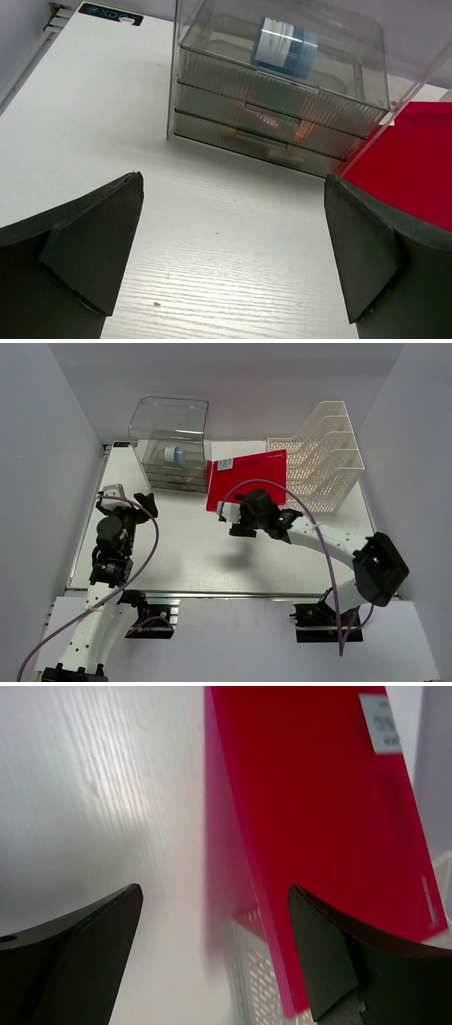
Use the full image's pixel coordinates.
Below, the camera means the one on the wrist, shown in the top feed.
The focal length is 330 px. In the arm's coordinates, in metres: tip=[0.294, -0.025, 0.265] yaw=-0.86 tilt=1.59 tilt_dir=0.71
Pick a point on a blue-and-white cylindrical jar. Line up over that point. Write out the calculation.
Blue-and-white cylindrical jar: pixel (284, 46)
Going straight down, the gripper lands at: (178, 314)
Error right in the image ≈ 0.071 m
Error up in the image ≈ 0.250 m
Image right, in the arm's axes = (cos(yaw), sin(yaw)) = (cos(-0.86), sin(-0.86)) = (0.652, -0.758)
Image up, in the arm's axes = (-sin(yaw), cos(yaw)) = (0.758, 0.652)
Move = error right · image right + error up · image up = 0.071 · (0.652, -0.758) + 0.250 · (0.758, 0.652) = (0.236, 0.109) m
Target = tip + move = (0.294, -0.025) + (0.236, 0.109) = (0.530, 0.084) m
Distance to move = √(0.236² + 0.109²) = 0.260 m
Lined up before the move (within 0.02 m)? 0.260 ≥ 0.02, so no
